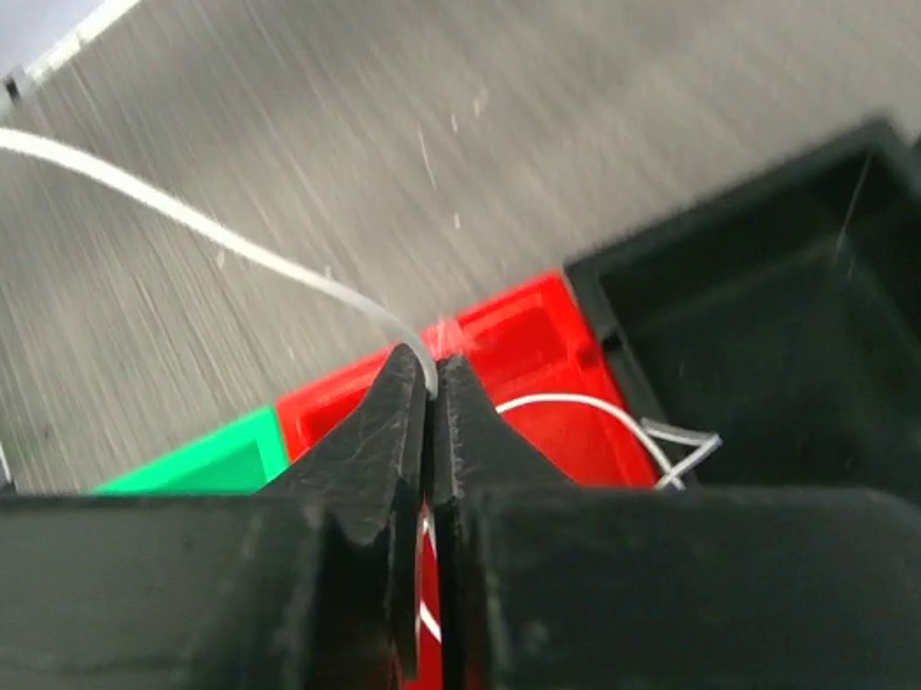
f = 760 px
**Question:** If you counted objects on each side of the photo's vertical midline, which side's count, left or right, would leave out the black bin located at (834, 305)?
**Answer:** Left.

**Question:** If the black bin located at (834, 305) gets towed away from the middle of the image, which side goes last, right or left?
**Answer:** Left.

